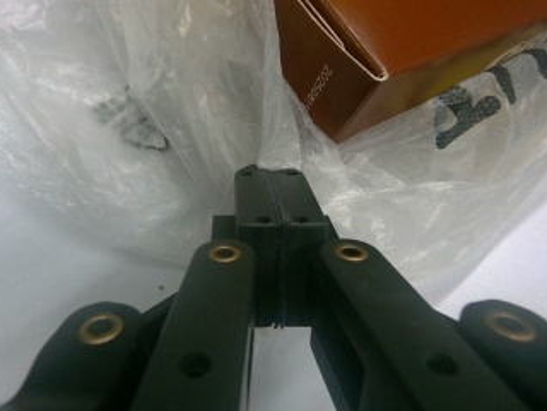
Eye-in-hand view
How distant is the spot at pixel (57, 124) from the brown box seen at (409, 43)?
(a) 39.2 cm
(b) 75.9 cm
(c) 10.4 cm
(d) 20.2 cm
(c) 10.4 cm
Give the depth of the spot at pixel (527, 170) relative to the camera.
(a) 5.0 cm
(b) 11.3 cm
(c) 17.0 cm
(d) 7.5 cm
(c) 17.0 cm
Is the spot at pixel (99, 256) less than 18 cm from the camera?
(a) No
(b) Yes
(b) Yes
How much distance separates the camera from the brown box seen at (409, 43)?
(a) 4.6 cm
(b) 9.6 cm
(b) 9.6 cm
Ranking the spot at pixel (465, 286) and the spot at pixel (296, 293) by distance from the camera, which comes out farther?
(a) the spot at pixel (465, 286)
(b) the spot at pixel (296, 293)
(a) the spot at pixel (465, 286)
